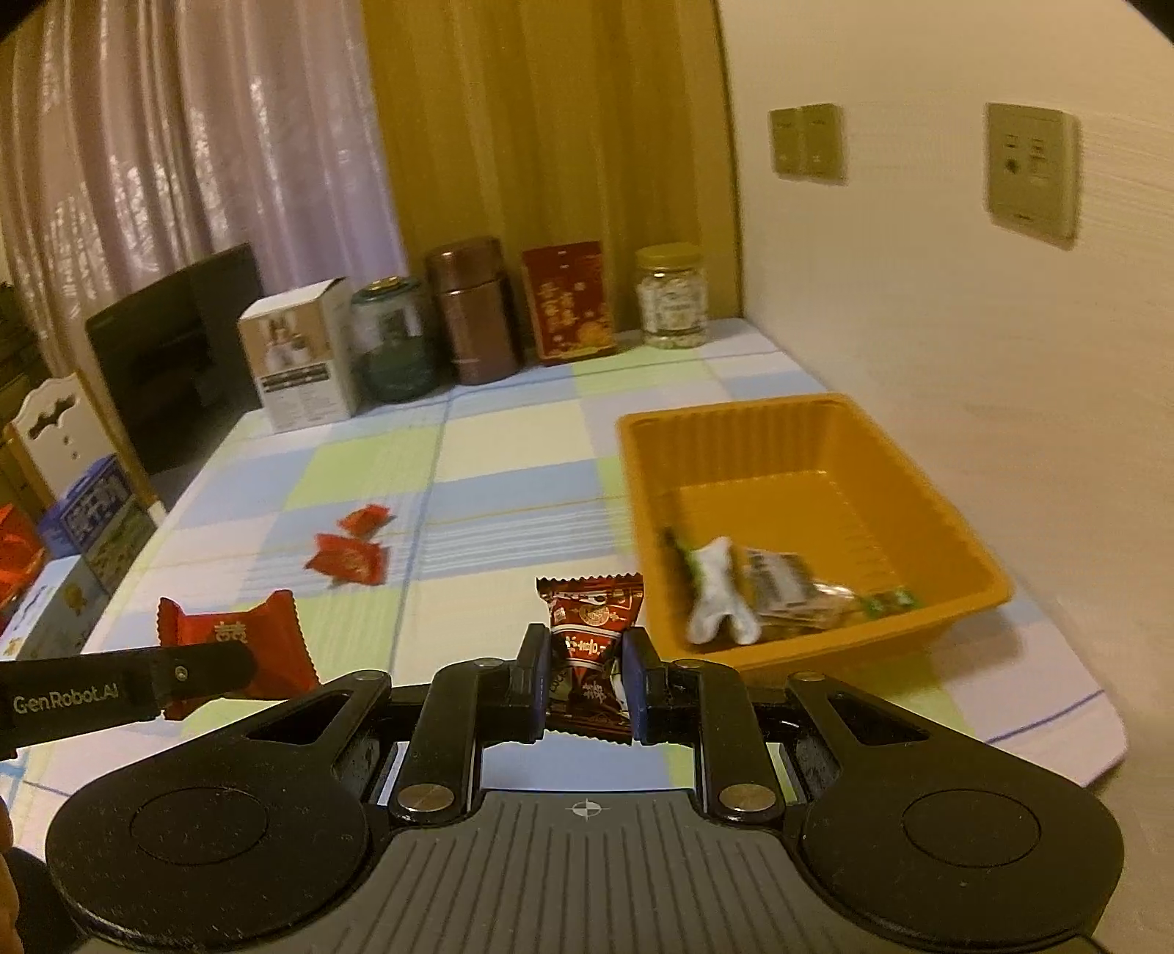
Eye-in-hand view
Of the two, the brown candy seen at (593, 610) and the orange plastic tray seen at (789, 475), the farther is the orange plastic tray.
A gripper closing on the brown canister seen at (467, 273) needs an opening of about 93 millimetres.
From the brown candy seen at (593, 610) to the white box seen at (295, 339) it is 679 millimetres.
